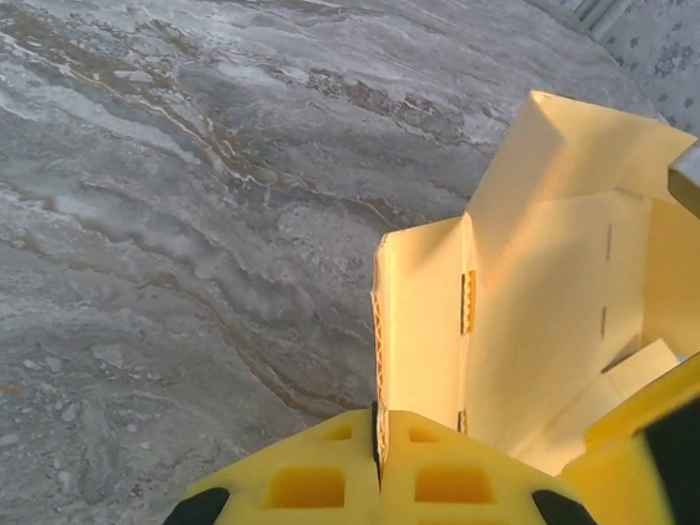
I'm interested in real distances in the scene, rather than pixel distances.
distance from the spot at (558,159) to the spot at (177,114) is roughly 0.187 meters
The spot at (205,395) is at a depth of 0.171 meters.
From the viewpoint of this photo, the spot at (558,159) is 0.114 meters away.
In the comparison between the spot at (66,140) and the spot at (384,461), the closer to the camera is the spot at (384,461).
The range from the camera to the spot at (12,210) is 0.178 meters.
